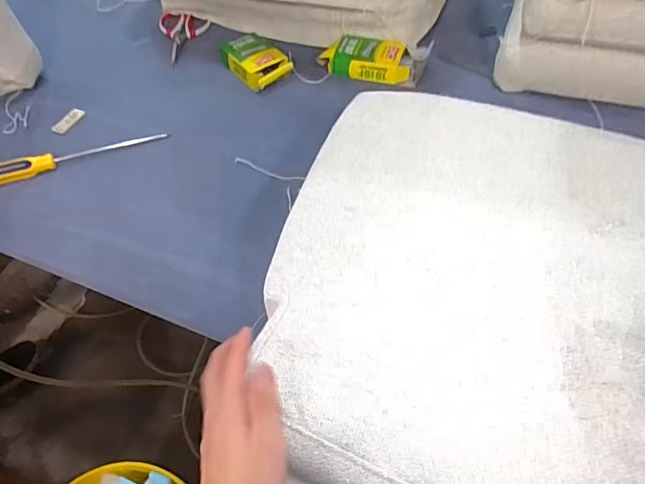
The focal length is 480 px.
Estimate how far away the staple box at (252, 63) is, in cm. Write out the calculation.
Opposite edges: (228, 41), (274, 83)
Real size ~ 10.8 cm
Size in the image = sqrt((274 - 228)**2 + (83 - 41)**2) = 62 px
Distance = focal length * real size / size in the image = 480 * 10.8 / 62 = 83.6 cm
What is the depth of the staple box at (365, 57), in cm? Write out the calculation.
Opposite edges: (317, 57), (413, 70)
Real size ~ 16.4 cm
Size in the image = sqrt((413 - 317)**2 + (70 - 57)**2) = 97 px
Distance = focal length * real size / size in the image = 480 * 16.4 / 97 = 81.2 cm
